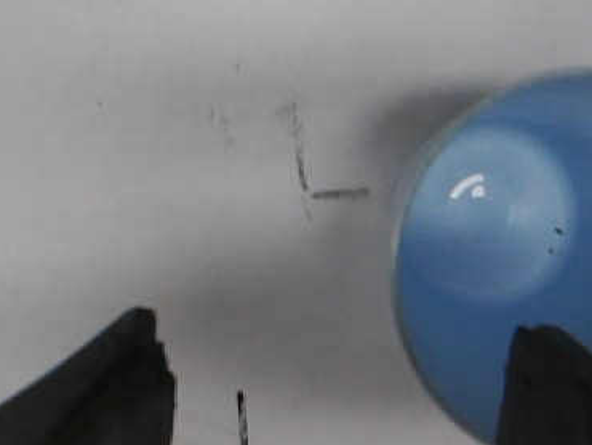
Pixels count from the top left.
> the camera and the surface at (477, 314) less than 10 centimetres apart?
No.
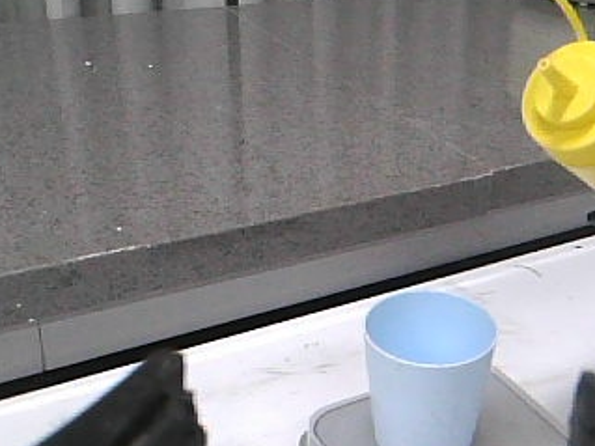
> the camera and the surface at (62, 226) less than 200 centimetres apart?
Yes.
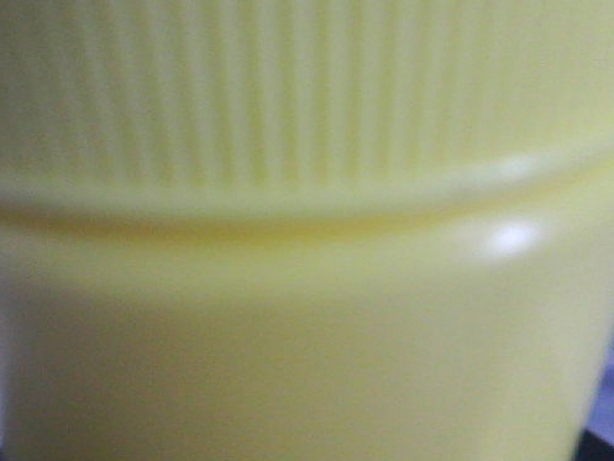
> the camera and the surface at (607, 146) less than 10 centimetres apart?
Yes.
